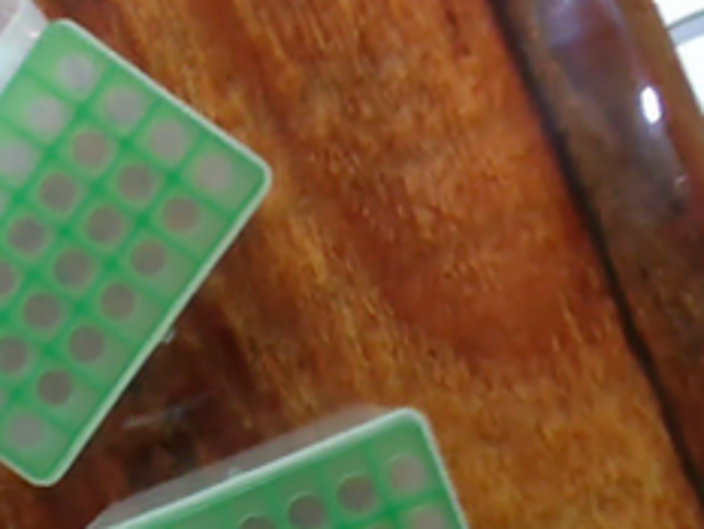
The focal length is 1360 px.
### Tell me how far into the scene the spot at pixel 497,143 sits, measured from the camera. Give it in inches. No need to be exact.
The distance from the camera to the spot at pixel 497,143 comes out to 22 inches.

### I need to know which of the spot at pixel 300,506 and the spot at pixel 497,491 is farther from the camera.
When the spot at pixel 300,506 and the spot at pixel 497,491 are compared by camera distance, the farther is the spot at pixel 497,491.

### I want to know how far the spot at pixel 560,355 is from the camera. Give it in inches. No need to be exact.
The camera sees the spot at pixel 560,355 at a depth of 22 inches.

